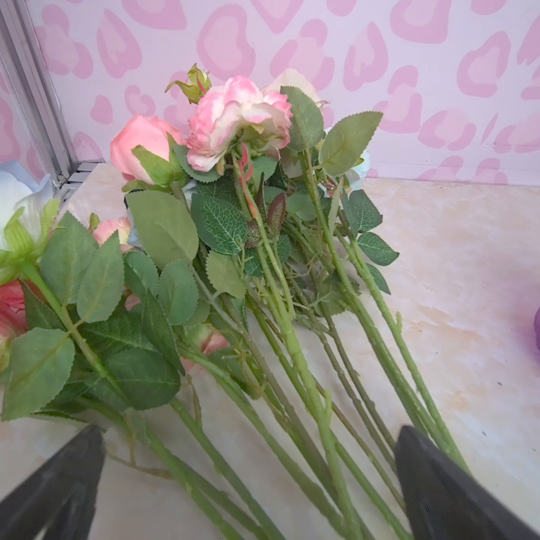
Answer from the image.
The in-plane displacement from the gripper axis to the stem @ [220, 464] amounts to 1.5 centimetres left and 7.2 centimetres down.
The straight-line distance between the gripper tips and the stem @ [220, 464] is 8.3 centimetres.
